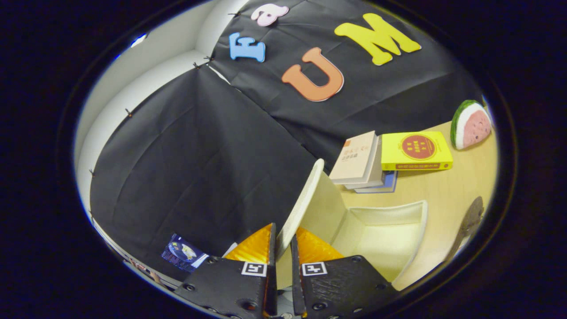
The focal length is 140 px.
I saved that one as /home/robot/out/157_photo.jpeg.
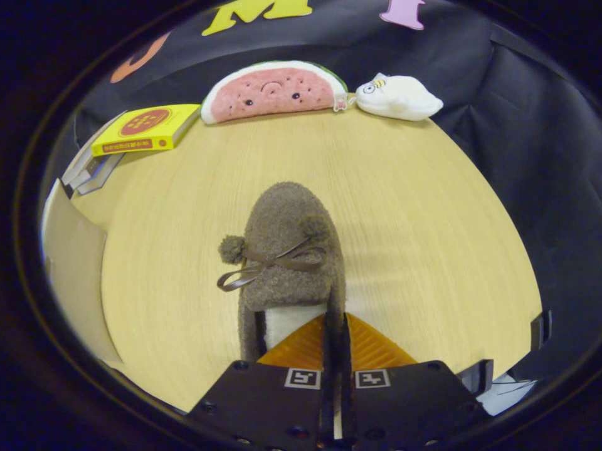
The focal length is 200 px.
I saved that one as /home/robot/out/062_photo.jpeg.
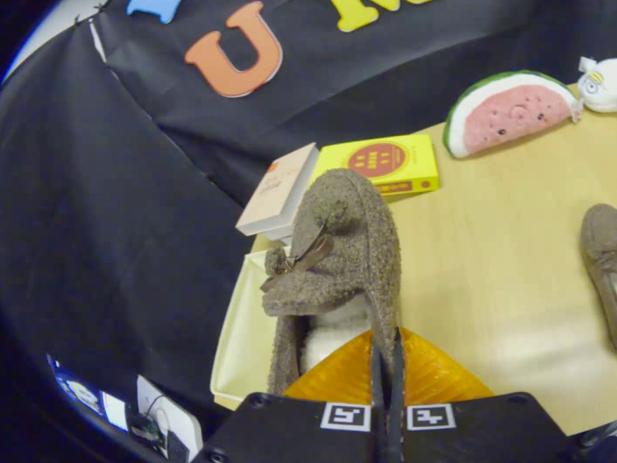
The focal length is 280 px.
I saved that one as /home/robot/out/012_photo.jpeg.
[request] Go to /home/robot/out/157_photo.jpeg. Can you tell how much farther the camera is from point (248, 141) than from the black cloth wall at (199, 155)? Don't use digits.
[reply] Sixteen centimetres
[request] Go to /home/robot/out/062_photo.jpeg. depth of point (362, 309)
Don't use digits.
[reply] Sixteen centimetres
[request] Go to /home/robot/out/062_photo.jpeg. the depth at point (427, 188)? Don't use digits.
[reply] Twenty-five centimetres
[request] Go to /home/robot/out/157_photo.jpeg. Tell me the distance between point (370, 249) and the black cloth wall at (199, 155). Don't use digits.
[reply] Ninety-seven centimetres
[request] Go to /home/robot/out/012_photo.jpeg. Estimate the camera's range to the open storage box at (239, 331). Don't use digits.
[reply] Forty centimetres
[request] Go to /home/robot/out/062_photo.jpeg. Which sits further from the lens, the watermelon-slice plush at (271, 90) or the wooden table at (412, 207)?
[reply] The watermelon-slice plush
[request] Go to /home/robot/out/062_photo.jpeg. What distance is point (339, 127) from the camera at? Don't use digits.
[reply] Thirty-four centimetres
